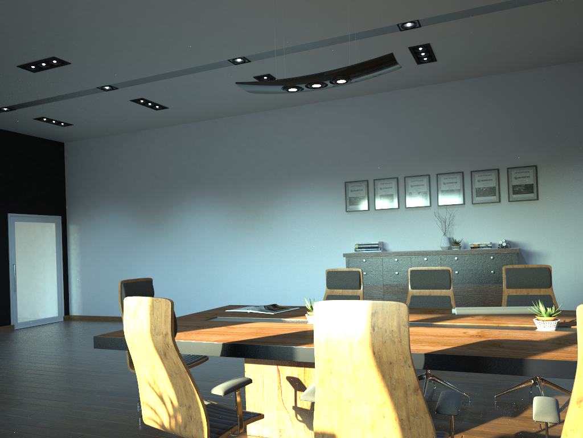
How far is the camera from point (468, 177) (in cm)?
737

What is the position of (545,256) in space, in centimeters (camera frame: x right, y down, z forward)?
(351, 20, 697)

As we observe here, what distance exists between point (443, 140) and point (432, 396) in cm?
434

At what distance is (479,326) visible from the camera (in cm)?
327

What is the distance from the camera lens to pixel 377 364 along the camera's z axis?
2.03m

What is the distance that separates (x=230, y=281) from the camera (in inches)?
354

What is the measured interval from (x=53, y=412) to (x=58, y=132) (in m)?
6.90

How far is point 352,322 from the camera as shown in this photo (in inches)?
80.8

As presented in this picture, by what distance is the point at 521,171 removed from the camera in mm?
7068

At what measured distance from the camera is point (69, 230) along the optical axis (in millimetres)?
10553

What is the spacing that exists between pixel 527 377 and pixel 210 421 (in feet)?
11.5

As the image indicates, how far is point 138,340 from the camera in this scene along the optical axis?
259 centimetres

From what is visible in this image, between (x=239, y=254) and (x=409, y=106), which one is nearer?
(x=409, y=106)

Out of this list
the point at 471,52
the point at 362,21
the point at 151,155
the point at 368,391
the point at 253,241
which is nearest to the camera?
the point at 368,391

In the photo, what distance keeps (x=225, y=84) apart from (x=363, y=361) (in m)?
5.98

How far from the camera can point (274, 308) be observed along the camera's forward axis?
14.5 feet

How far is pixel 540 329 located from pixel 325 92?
5597 mm

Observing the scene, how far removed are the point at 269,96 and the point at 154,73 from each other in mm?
1902

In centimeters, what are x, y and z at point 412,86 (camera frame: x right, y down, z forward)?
(184, -235, 766)

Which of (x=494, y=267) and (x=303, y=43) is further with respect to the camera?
(x=494, y=267)

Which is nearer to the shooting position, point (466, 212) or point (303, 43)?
point (303, 43)

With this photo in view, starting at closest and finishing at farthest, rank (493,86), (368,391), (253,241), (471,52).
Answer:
(368,391)
(471,52)
(493,86)
(253,241)

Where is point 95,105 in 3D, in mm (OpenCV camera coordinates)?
(-3118, -2177, 8019)
